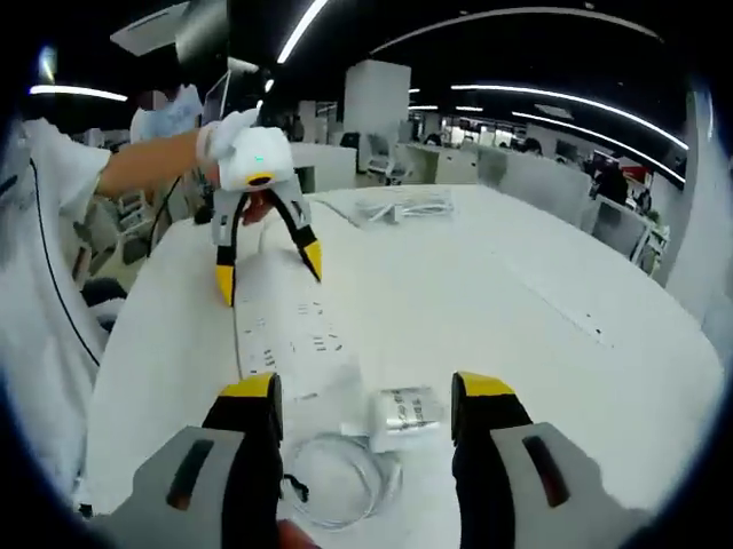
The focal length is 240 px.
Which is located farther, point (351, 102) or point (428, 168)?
point (351, 102)

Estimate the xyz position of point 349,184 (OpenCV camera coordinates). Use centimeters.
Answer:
(-15.9, -83.7, 215.9)

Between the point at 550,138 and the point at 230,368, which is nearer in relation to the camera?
the point at 230,368

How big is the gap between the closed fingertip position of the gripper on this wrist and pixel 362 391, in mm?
57

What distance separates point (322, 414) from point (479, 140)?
209.54 inches

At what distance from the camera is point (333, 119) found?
172.01 inches

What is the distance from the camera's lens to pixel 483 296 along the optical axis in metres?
0.272

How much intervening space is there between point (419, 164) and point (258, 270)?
330.1 cm

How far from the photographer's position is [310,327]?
22.0 centimetres

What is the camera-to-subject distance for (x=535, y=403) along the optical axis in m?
0.146

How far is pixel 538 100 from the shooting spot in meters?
2.819

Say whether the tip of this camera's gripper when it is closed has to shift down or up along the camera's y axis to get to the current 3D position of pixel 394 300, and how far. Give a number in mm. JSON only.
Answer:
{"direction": "up", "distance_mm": 26}

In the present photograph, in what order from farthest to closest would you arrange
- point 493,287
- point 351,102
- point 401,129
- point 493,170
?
point 351,102 → point 401,129 → point 493,170 → point 493,287

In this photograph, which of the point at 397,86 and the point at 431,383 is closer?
the point at 431,383

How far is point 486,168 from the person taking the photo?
5.638 ft

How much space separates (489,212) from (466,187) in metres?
0.330

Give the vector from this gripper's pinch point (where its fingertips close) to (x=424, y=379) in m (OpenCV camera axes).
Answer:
(0.035, 0.030, 0.052)

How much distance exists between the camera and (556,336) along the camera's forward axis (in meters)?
0.208

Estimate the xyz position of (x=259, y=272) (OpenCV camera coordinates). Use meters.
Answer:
(-0.137, -0.002, 0.289)

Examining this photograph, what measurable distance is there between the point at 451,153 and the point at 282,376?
2.958m

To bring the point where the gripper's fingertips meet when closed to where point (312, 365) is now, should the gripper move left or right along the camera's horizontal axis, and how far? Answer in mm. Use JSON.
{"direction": "left", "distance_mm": 57}

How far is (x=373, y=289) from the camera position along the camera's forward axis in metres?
0.282

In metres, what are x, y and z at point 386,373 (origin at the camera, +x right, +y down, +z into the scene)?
(0.016, 0.081, 0.186)

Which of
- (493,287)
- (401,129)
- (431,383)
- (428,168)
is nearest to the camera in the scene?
(431,383)

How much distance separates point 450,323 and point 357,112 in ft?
15.191

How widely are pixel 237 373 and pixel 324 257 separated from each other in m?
0.207

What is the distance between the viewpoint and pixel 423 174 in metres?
3.094
